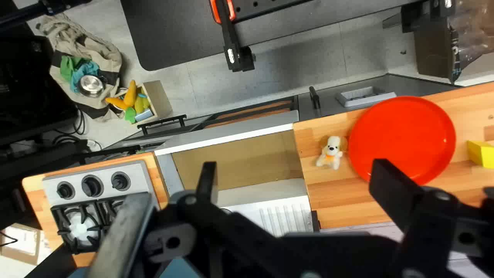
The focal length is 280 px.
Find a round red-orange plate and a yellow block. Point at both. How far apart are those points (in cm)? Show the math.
Round red-orange plate: at (403, 135), depth ≈ 54.7 cm
Yellow block: at (480, 154), depth ≈ 50.8 cm
Gap across the image ≈ 12.2 cm
Depth gap = 54.7 − 50.8 = 3.9 cm
Straight-line distance = √(gap across the image² + depth gap²) = √(12.2² + 3.9²) = 12.8 cm
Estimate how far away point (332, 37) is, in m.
1.05
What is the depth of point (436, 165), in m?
0.55
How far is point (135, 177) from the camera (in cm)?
70.6
